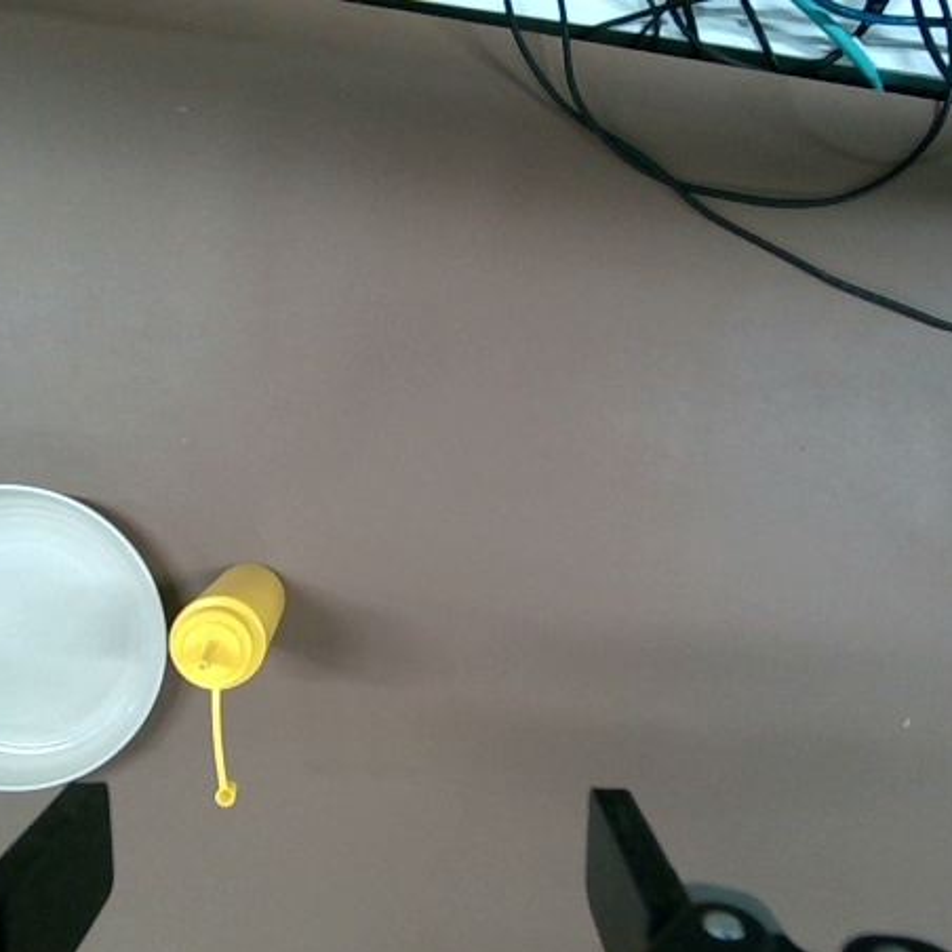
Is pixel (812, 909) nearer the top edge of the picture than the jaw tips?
no
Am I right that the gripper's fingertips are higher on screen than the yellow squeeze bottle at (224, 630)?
no
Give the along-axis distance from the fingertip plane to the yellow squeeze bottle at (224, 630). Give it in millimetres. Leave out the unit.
229
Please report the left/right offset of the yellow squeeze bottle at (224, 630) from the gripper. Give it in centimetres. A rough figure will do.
left: 8
